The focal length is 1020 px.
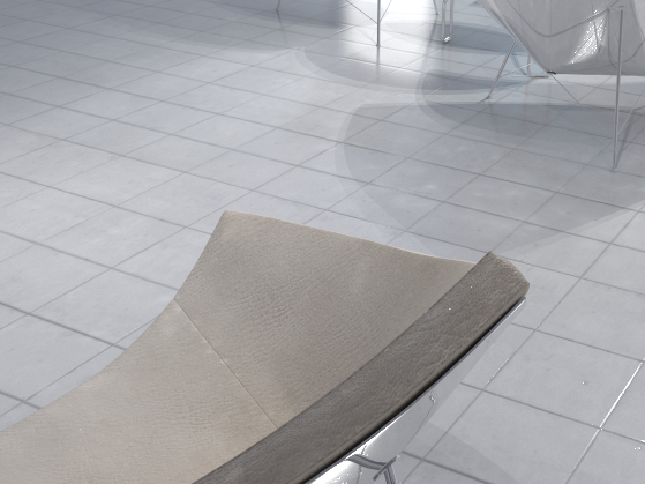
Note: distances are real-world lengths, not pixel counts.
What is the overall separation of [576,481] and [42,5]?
3959 mm

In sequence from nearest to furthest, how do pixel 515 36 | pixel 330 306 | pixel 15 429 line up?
1. pixel 15 429
2. pixel 330 306
3. pixel 515 36

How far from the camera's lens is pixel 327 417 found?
0.89m

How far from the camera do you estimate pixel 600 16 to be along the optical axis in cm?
307

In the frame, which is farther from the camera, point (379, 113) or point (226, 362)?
point (379, 113)

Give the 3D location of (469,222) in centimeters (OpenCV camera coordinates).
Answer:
(40, -5, 278)

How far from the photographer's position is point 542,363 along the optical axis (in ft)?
7.03

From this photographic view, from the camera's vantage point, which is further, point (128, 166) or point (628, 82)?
point (628, 82)

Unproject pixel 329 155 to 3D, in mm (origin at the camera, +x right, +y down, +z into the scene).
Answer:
(23, -272, 3226)

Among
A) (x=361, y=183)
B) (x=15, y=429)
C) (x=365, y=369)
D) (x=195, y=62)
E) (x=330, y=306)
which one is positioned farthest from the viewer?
(x=195, y=62)

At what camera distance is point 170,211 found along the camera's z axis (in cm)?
285

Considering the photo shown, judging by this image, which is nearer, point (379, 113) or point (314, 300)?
point (314, 300)

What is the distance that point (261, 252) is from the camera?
166 cm

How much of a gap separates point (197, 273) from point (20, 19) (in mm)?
3427

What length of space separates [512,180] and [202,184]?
0.92 m

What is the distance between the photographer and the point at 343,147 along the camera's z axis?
10.8ft

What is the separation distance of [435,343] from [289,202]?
2.01 metres

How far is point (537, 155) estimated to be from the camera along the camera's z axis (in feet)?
10.6

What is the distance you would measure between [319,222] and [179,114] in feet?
3.28

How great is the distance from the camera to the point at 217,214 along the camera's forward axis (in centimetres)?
283

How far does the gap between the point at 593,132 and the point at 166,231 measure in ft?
5.04

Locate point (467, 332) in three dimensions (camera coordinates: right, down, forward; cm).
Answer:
(13, 8, 91)

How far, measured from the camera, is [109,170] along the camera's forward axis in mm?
3117
